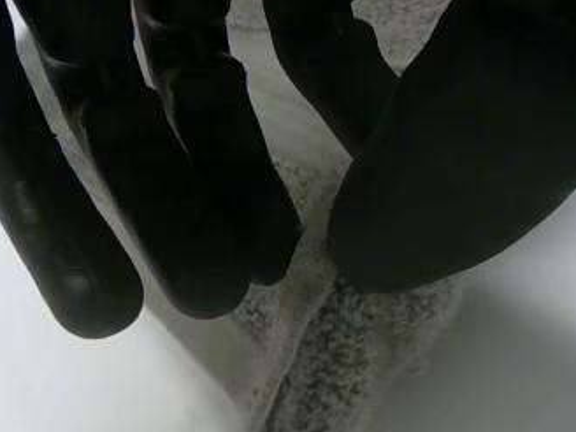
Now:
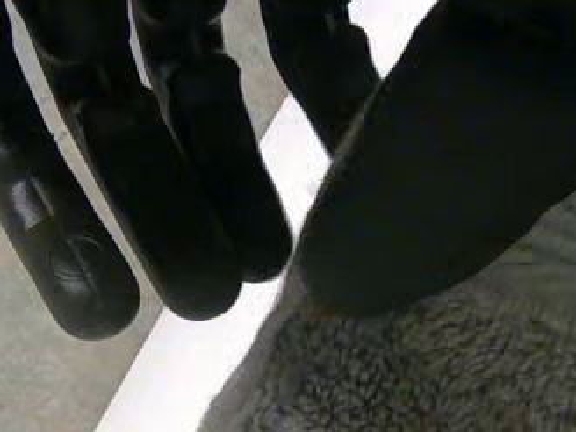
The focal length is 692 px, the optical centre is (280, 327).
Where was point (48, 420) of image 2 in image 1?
out of view
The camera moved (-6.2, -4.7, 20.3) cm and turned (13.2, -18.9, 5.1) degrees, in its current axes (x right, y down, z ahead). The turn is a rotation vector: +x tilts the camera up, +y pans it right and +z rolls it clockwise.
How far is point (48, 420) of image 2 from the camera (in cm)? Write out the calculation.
Match in image 1: out of view, so can't triangulate
Depth ≈ 50.0 cm
